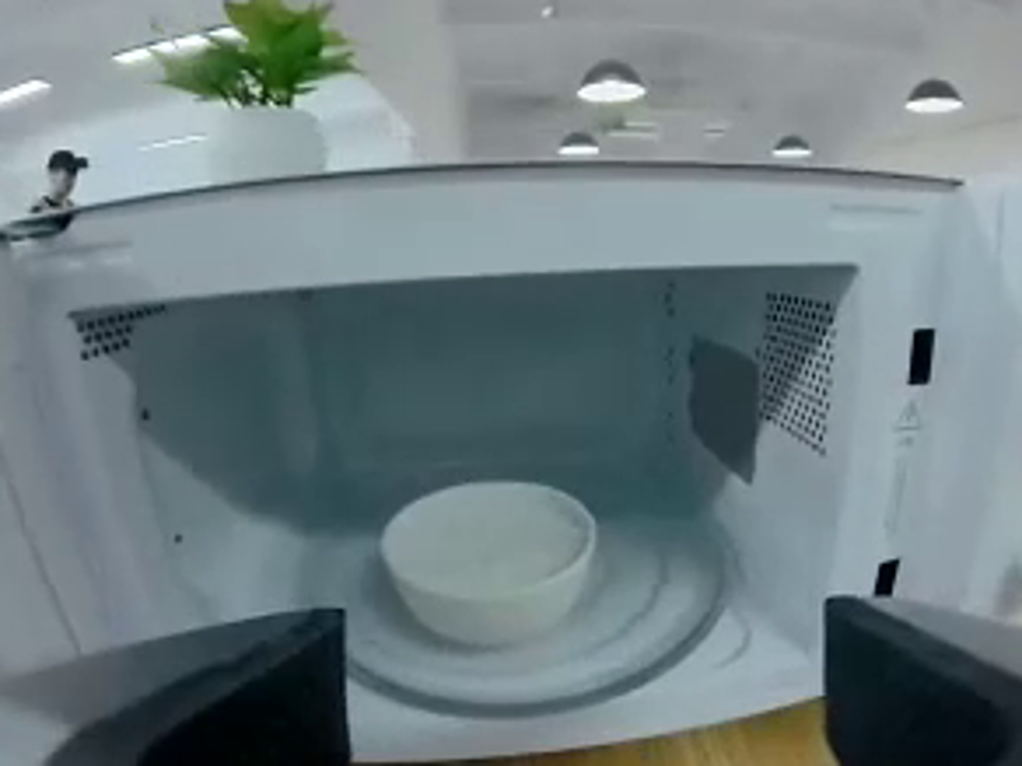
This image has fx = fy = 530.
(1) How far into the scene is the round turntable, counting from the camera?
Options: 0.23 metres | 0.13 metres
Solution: 0.23 metres
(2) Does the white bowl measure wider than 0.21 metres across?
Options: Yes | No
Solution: No
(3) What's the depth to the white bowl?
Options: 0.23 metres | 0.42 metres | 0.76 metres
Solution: 0.23 metres
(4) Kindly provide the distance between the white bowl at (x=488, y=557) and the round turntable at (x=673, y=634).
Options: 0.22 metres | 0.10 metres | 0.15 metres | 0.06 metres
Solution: 0.10 metres
